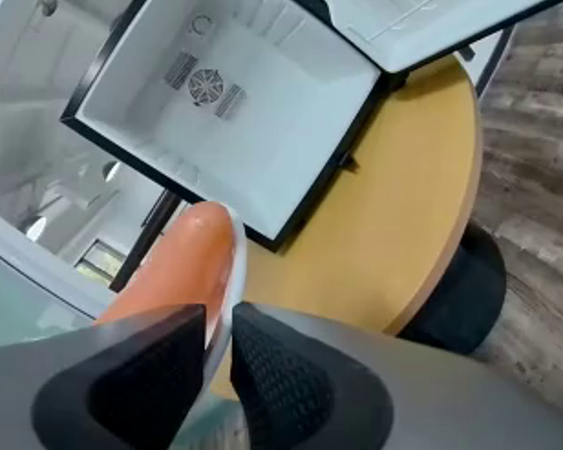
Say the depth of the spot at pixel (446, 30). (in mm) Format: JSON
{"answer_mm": 297}
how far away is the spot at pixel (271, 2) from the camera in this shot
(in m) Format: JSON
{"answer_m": 0.402}
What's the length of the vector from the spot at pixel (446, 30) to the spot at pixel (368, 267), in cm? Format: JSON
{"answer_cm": 33.3}
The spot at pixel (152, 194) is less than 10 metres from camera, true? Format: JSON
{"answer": true}
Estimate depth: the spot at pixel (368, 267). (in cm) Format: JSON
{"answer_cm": 37.1}
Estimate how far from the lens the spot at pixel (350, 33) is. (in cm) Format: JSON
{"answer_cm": 34.8}
